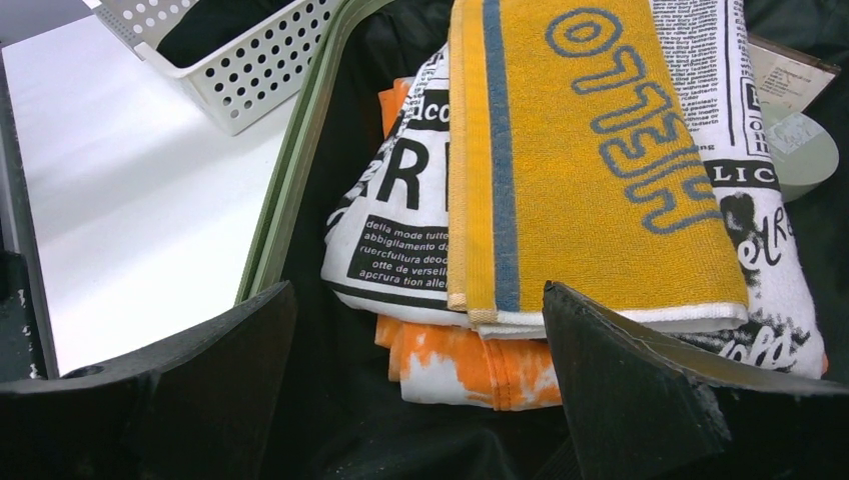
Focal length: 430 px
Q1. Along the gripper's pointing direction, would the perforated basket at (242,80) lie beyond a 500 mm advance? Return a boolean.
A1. false

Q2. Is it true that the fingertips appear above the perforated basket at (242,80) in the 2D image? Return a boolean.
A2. False.

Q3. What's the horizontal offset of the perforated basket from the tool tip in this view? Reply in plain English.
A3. 153 mm to the left, roughly.

